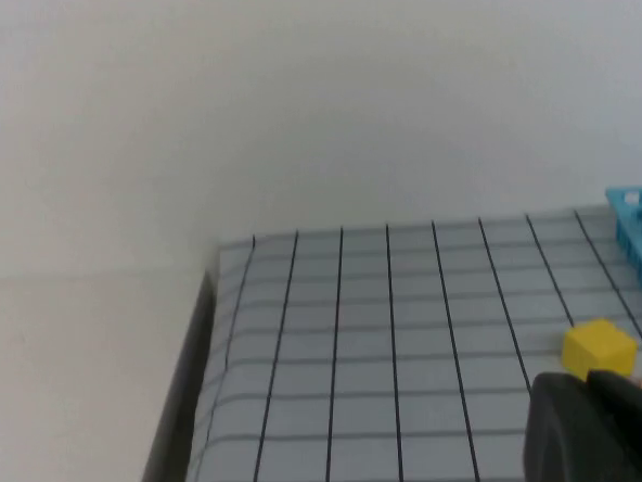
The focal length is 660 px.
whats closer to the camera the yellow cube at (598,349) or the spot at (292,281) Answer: yellow cube at (598,349)
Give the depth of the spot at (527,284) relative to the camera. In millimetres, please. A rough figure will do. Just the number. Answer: 627
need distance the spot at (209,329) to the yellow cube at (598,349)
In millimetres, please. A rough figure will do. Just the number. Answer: 426
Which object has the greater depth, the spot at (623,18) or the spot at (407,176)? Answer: spot at (407,176)
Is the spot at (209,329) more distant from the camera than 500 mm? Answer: Yes.
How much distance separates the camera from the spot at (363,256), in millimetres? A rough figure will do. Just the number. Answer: 707
